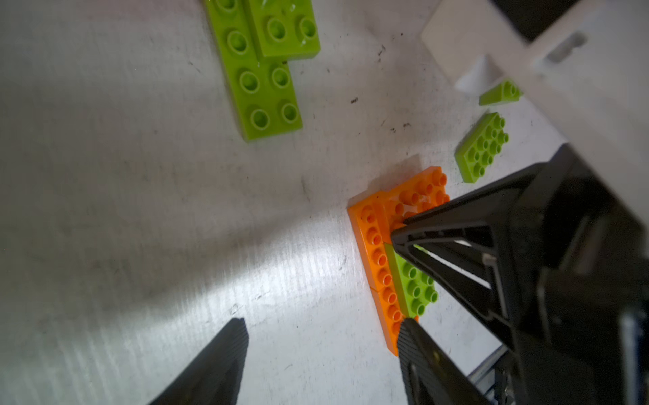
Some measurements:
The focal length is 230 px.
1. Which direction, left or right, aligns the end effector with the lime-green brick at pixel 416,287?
right
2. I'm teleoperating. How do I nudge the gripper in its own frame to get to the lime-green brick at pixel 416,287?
right by 0.073 m / down by 0.047 m / forward by 0.067 m
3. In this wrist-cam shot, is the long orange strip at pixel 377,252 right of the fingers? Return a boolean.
true
